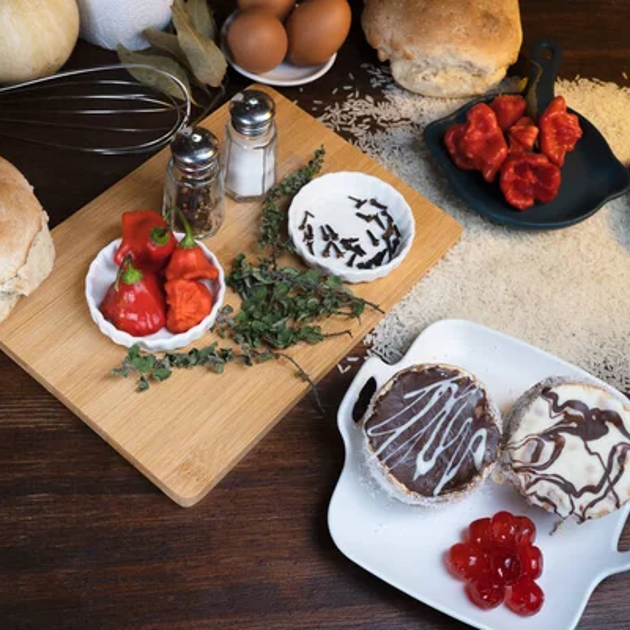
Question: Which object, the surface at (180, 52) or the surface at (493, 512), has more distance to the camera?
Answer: the surface at (180, 52)

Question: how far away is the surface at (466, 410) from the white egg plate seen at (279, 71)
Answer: roughly 36.6 centimetres

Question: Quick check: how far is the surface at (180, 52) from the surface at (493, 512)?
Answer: roughly 44.2 centimetres

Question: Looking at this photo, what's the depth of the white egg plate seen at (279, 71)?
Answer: roughly 112.0 centimetres

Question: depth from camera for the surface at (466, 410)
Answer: roughly 90.9 centimetres

